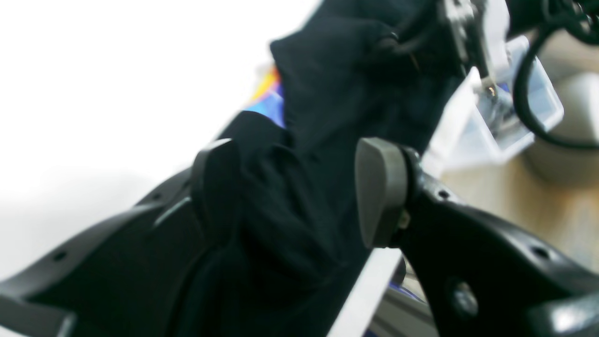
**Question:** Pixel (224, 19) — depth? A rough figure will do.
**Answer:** 23 centimetres.

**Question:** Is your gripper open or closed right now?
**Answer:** My gripper is open, with a gap between its two fingers.

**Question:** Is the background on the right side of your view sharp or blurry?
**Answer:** Blurry

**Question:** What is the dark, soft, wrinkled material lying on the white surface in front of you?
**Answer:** It is dark fabric, bunched up in folds.

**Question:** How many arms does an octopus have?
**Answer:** An octopus has eight arms.

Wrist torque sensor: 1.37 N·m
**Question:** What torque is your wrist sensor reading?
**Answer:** 1.37 N·m

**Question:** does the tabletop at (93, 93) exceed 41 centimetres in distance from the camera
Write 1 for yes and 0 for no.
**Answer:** 0

